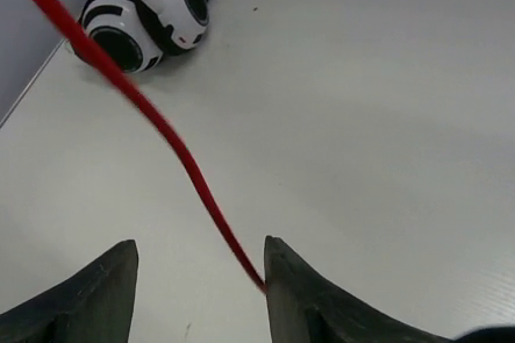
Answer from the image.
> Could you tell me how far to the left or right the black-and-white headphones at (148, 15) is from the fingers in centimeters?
6.5 cm left
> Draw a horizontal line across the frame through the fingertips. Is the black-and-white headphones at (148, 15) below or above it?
Above
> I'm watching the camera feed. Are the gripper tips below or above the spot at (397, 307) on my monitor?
Above
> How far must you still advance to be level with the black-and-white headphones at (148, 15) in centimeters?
Approx. 37.1 cm
